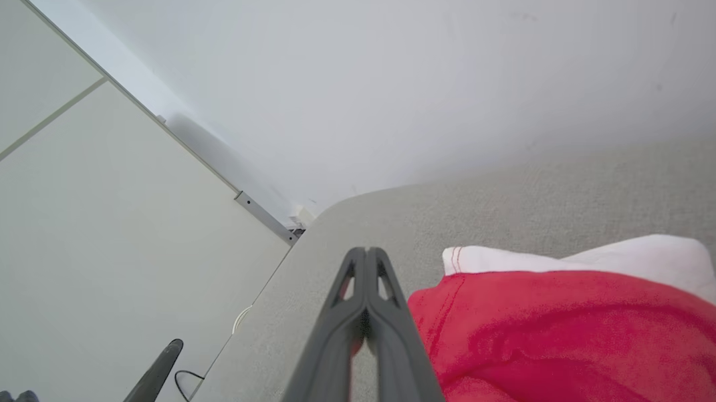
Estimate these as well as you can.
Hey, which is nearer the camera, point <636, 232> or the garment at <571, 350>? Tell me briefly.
Between point <636, 232> and the garment at <571, 350>, the lens is nearest to the garment at <571, 350>.
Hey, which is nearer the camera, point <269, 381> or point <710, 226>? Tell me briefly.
Between point <269, 381> and point <710, 226>, the lens is nearest to point <710, 226>.
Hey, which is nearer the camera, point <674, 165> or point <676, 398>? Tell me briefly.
Between point <674, 165> and point <676, 398>, the lens is nearest to point <676, 398>.
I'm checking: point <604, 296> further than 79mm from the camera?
yes
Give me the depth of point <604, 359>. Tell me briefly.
Point <604, 359> appears at a camera distance of 132mm.
